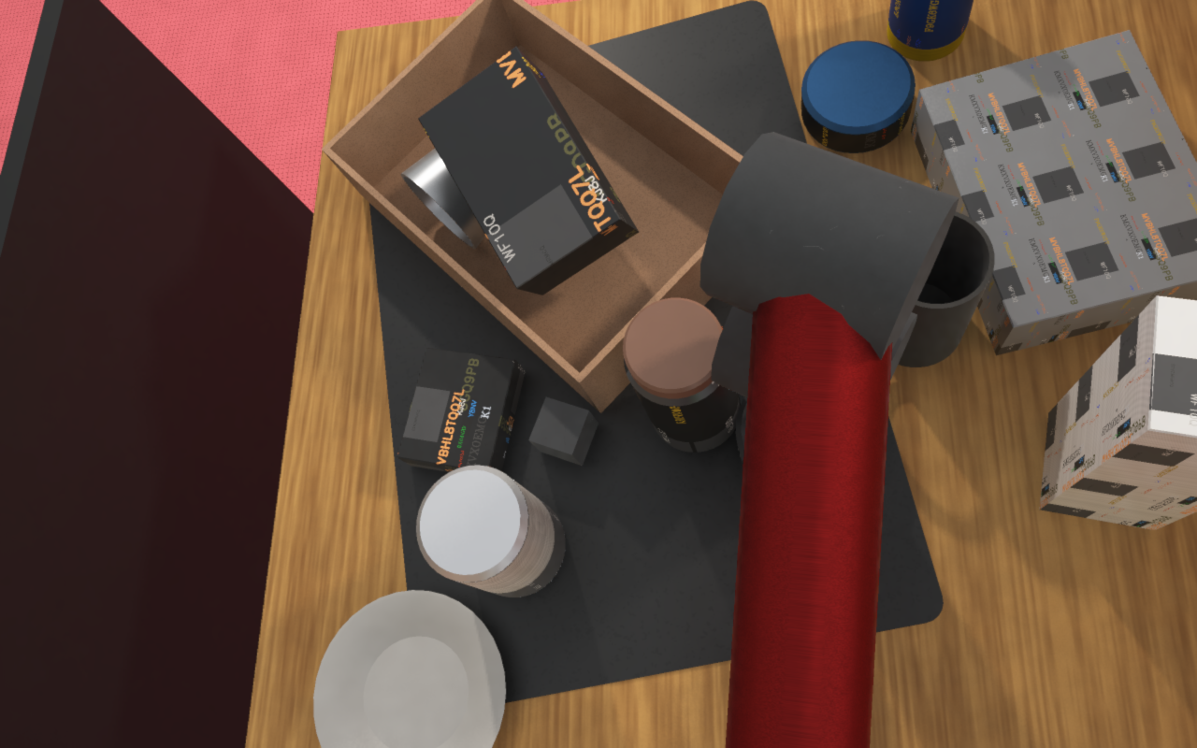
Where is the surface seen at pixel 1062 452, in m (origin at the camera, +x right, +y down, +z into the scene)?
(0.292, 0.049, 0.581)

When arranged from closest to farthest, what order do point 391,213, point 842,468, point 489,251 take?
1. point 842,468
2. point 391,213
3. point 489,251

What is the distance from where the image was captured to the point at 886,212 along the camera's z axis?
35.3 cm

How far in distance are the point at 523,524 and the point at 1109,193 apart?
44.9cm

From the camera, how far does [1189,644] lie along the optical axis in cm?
57.8

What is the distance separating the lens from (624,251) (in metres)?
0.738

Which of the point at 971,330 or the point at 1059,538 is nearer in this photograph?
the point at 1059,538

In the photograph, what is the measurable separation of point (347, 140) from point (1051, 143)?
1.737 ft

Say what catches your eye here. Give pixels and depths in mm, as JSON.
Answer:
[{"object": "can", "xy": [489, 533], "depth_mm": 574}, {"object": "box", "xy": [1067, 188], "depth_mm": 629}]

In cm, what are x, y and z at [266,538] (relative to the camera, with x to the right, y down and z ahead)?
(-39.2, 19.4, 109.3)

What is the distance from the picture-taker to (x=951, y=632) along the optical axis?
60.7 centimetres

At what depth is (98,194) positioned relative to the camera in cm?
84.6

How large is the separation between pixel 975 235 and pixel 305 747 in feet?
1.902

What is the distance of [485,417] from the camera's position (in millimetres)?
688

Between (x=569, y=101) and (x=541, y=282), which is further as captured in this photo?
(x=569, y=101)

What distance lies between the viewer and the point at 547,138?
0.636 metres

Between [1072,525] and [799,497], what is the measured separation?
13.75 inches

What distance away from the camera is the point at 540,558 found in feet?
2.015
